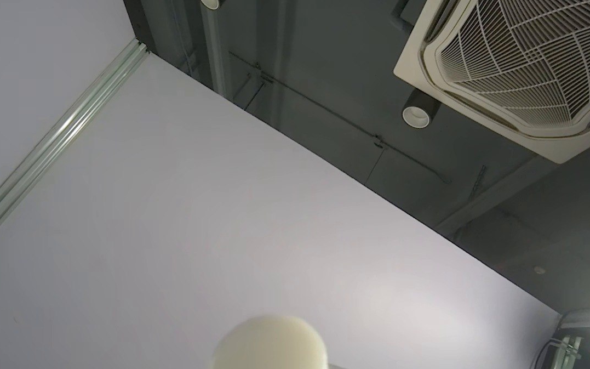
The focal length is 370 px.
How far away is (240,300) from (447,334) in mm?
388

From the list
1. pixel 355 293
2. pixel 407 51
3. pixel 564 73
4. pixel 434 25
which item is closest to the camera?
pixel 355 293

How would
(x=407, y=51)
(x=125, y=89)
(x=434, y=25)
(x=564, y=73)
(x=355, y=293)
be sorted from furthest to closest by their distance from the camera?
1. (x=407, y=51)
2. (x=434, y=25)
3. (x=564, y=73)
4. (x=125, y=89)
5. (x=355, y=293)

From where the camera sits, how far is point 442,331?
0.687 metres

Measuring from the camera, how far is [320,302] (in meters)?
0.682

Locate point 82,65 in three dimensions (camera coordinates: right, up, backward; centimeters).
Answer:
(-43.3, 22.3, -73.8)

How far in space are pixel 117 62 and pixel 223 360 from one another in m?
0.886

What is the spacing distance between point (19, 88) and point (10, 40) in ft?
0.274

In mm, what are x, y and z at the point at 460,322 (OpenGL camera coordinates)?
(307, -245, -696)

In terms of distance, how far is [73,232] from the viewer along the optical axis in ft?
2.239

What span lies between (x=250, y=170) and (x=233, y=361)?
708 mm

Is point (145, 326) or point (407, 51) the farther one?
point (407, 51)

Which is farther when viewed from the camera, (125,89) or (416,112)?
(416,112)

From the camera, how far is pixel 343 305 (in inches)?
26.99

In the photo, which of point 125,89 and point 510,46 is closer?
point 125,89

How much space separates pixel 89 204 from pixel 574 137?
2057 mm

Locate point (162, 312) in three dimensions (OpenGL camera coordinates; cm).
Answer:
(-24.3, -21.9, -64.5)

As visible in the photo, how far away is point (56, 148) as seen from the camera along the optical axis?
2.401 feet

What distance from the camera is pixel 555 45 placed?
156.2cm

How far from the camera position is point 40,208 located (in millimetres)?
695

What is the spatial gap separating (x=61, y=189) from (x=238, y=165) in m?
0.358

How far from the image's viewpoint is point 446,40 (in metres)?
1.801

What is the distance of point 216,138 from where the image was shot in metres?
0.788
